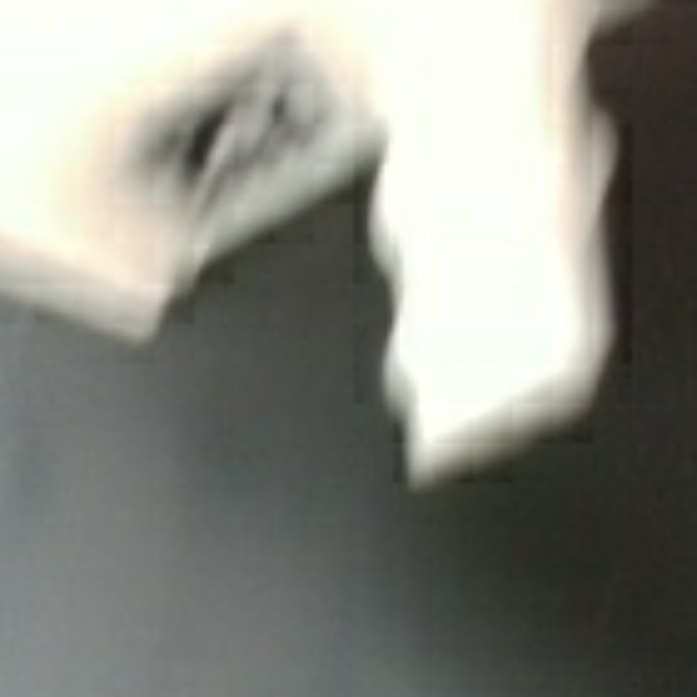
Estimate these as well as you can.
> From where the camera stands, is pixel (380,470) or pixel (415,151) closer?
pixel (415,151)
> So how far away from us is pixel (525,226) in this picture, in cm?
8.6
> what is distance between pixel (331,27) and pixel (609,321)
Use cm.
4.8
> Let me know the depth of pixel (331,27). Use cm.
9.6
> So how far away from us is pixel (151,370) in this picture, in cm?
13.8
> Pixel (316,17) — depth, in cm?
9.4
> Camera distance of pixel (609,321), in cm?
11.4
